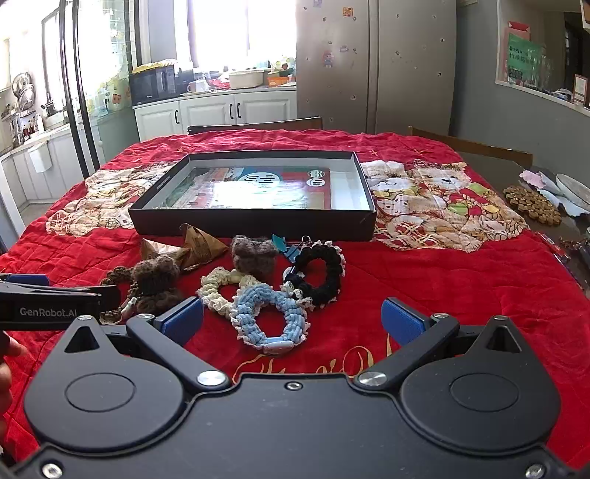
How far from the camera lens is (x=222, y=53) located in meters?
1.948

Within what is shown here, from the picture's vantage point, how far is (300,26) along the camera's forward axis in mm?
1153

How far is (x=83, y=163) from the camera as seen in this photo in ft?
4.916

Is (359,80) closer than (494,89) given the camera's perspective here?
No

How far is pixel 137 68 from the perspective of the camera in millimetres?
1668

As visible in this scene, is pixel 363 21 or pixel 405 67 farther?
pixel 405 67

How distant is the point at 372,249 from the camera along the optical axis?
306mm

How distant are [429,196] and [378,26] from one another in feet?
4.111

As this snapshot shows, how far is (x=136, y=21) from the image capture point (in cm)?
159.6

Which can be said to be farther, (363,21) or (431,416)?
(363,21)

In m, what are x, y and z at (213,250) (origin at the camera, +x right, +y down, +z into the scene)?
(-0.088, 0.020, 0.295)

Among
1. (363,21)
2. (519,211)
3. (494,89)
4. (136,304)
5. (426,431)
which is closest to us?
(426,431)

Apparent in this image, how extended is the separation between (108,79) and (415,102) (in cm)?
226.8

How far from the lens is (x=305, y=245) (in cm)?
29.0

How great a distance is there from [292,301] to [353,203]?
0.205m

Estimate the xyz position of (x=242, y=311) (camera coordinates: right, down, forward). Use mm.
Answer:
(-40, 63, 209)

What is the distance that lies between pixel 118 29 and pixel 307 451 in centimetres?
272.8

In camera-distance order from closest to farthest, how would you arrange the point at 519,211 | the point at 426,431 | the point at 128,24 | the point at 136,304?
the point at 426,431, the point at 136,304, the point at 519,211, the point at 128,24

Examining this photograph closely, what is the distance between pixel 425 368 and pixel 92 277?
357 mm

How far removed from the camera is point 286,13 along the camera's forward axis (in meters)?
1.699

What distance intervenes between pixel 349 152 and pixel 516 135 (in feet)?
3.144

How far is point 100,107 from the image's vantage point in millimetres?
1618

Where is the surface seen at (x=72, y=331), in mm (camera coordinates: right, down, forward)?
(-69, 31, 61)
